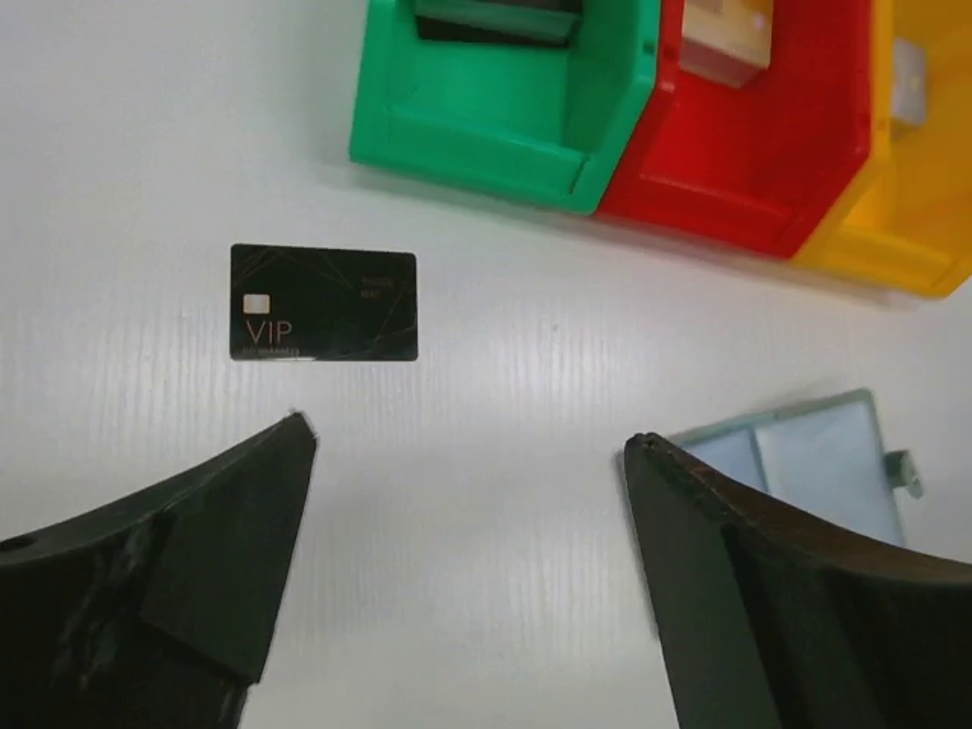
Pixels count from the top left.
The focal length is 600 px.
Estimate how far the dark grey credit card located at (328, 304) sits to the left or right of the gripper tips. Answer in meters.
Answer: About 0.069m to the left.
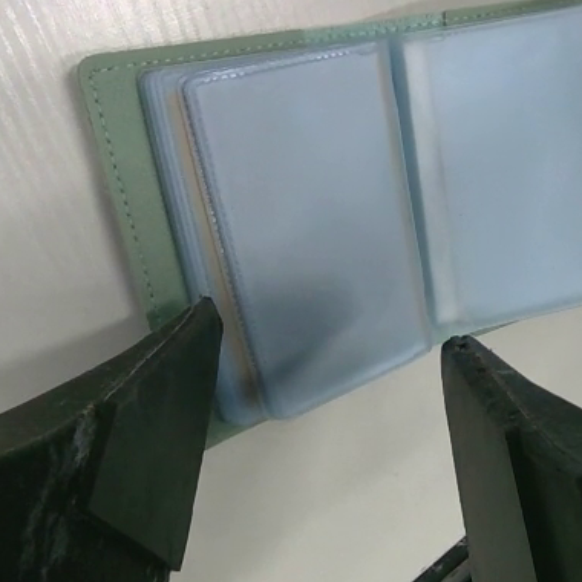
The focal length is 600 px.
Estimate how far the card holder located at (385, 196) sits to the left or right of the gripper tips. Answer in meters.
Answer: About 0.015m to the right.
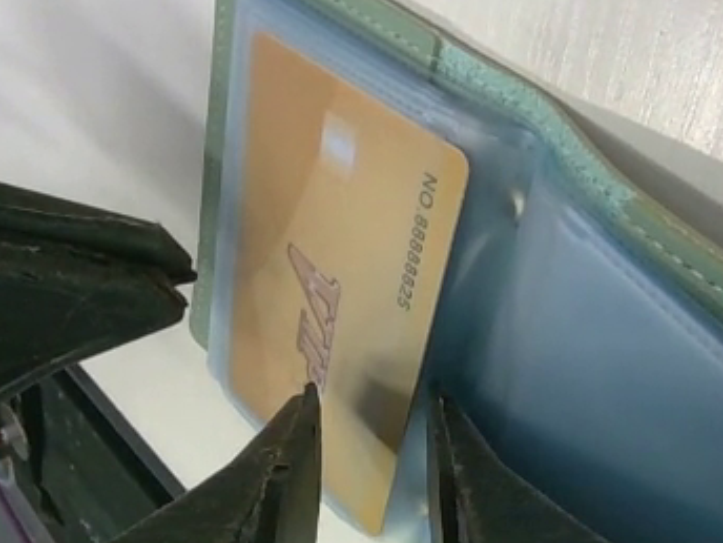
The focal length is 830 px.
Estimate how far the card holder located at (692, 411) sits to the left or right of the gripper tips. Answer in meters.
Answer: About 0.042m to the right.
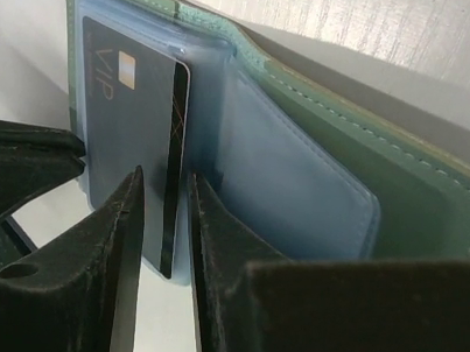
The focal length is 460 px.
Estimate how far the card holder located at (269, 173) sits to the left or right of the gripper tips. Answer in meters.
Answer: About 0.029m to the right.
